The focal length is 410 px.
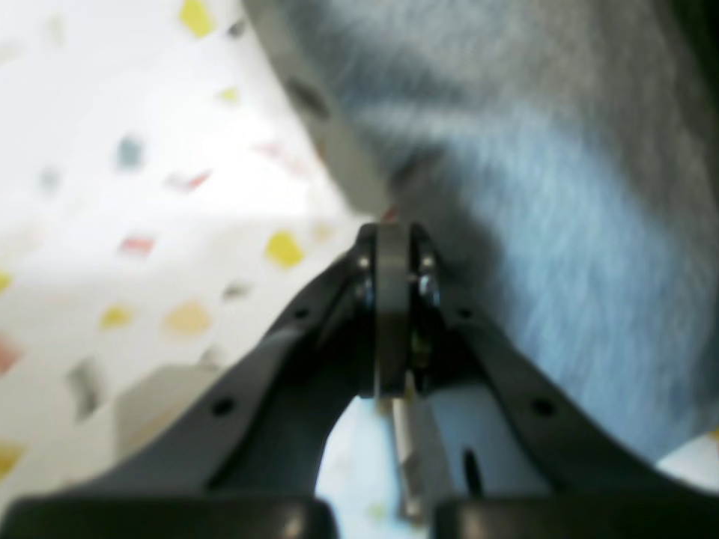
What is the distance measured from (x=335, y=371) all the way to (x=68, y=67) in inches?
4.32

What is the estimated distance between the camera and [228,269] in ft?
0.408

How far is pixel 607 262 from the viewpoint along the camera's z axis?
4.97 inches

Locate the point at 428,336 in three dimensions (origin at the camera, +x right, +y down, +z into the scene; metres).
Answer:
(0.017, 0.016, 0.097)

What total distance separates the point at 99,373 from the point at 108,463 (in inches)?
1.01

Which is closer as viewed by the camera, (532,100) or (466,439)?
(466,439)

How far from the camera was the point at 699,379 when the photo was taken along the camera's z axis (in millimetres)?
142

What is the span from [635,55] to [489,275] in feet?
0.329

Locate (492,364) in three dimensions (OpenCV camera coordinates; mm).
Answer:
(24, 17, 73)

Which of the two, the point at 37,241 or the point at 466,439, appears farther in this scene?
the point at 37,241

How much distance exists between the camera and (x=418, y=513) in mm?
137

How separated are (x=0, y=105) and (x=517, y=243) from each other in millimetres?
143

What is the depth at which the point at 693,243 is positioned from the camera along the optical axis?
13.8cm

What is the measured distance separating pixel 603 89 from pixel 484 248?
0.075m

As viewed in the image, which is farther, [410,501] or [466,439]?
[410,501]

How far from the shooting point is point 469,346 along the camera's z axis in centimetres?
7.8

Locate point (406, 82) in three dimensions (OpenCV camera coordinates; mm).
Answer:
(14, -55, 119)

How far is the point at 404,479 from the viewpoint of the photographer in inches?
5.35

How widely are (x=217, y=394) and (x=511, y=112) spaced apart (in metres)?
0.111

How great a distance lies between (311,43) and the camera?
0.124m

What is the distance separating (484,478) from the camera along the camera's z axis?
0.072m
